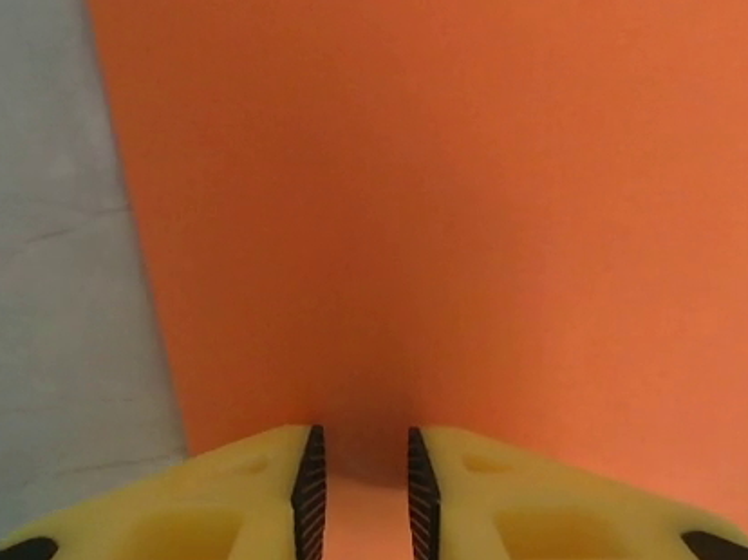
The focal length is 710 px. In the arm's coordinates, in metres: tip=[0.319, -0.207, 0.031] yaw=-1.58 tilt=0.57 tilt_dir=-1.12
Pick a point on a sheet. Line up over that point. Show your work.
Sheet: at (515, 156)
Where the gripper would land: (343, 439)
Error right in the image ≈ 0.024 m
Error up in the image ≈ 0.038 m
Image right, in the arm's axes = (cos(yaw), sin(yaw)) = (cos(-1.58), sin(-1.58)) = (-0.009, -1.000)
Image up, in the arm's axes = (-sin(yaw), cos(yaw)) = (1.000, -0.009)
Move = error right * image right + error up * image up = 0.024 * (-0.009, -1.000) + 0.038 * (1.000, -0.009) = (0.038, -0.024) m
New position = tip + move = (0.319, -0.207) + (0.038, -0.024) = (0.357, -0.231) m
Distance to move = sqrt(0.038^2 + (-0.024)^2) = 0.045 m
Already lined up (within 0.02 m)? 0.045 >= 0.02, so no
